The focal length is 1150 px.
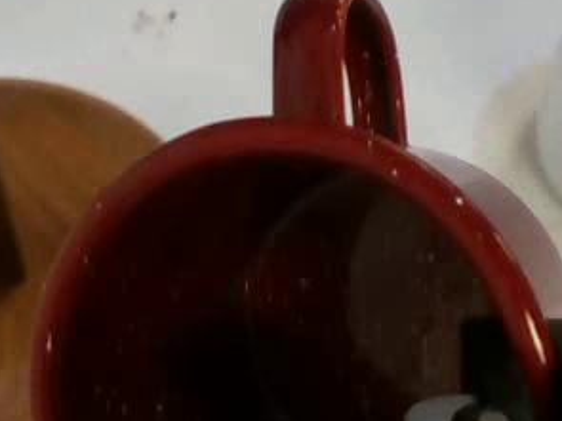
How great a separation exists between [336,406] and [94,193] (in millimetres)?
186

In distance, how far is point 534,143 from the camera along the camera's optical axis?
434 mm

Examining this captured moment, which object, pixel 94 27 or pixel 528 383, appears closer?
pixel 528 383

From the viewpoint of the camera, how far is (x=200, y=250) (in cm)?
22.8

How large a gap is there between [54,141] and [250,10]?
0.102 m

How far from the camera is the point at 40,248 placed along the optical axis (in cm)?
39.6

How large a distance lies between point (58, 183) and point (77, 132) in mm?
23

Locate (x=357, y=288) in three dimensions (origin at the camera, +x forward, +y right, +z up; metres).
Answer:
(0.244, 0.016, -0.017)

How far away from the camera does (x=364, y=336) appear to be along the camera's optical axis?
0.245 metres

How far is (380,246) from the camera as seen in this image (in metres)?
0.239

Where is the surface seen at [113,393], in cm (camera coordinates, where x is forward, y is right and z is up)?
(21.5, -3.1, -3.4)

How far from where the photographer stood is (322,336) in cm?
24.8

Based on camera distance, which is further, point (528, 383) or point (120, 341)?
point (120, 341)

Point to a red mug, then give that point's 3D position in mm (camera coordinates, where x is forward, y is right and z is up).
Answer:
[282, 300], at (247, 0, -19)

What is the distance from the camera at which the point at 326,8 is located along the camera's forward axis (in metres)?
0.217

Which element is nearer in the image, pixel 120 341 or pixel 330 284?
pixel 120 341

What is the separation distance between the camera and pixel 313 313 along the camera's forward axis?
24.8 cm

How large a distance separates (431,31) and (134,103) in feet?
0.405
